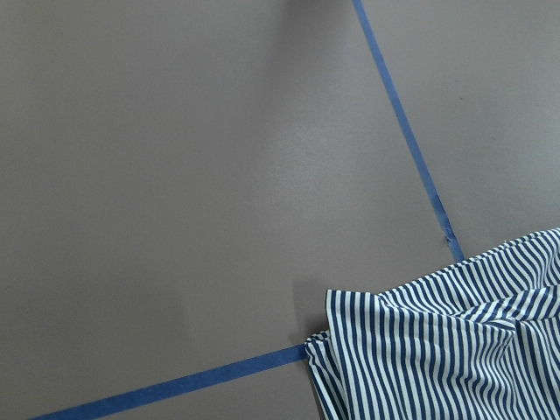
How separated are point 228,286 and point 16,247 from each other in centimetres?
14.3

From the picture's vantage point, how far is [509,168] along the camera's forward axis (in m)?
0.382

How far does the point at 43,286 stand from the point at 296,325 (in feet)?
0.559

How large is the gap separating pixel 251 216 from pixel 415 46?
25.4cm

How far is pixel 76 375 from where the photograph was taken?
25.1cm

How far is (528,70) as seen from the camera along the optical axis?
43.6 centimetres

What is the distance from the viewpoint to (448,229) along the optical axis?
34.5 cm

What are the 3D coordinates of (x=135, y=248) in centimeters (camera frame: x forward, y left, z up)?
(28.5, 10.2, -2.5)

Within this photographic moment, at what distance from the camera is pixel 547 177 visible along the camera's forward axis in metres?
0.389

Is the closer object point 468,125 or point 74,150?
point 74,150

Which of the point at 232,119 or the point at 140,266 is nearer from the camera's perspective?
the point at 140,266

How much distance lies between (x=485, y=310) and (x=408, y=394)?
0.091 meters

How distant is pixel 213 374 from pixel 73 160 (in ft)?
0.601

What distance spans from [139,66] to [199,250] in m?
0.166

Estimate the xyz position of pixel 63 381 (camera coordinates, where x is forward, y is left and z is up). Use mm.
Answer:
(248, 133, -103)

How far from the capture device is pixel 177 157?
31.6 cm

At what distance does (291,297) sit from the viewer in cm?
29.6

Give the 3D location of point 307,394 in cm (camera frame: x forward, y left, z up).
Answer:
(27.5, -1.8, -12.3)

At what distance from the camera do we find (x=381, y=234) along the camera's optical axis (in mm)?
329

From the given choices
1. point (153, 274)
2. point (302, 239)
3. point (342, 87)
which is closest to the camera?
point (153, 274)

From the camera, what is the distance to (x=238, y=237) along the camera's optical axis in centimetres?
30.3

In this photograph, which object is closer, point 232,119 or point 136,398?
point 136,398

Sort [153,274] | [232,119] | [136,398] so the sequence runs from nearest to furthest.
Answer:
1. [136,398]
2. [153,274]
3. [232,119]
